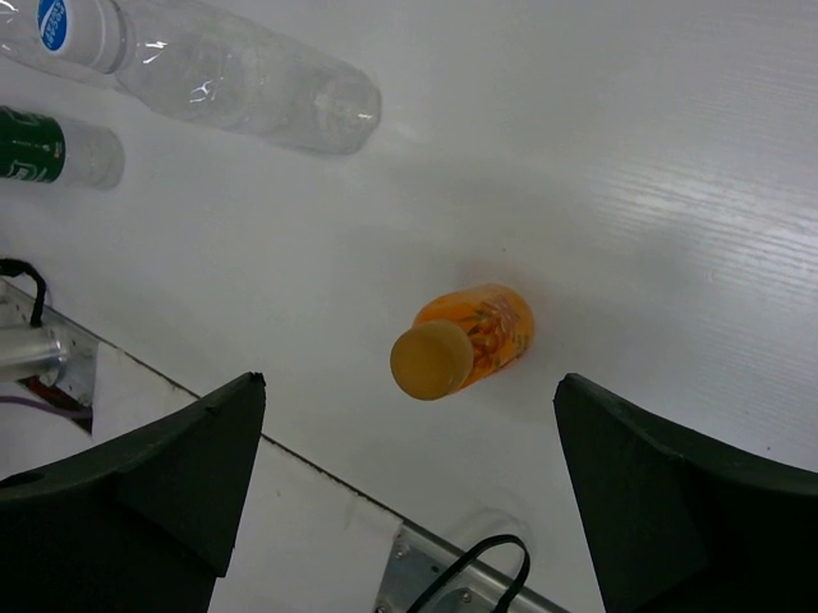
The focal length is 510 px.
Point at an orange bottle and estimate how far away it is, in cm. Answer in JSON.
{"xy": [473, 332], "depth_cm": 27.9}
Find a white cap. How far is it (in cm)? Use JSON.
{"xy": [81, 31], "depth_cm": 21.4}
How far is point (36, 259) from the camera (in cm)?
61.7
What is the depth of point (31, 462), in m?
0.685
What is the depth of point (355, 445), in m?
0.434
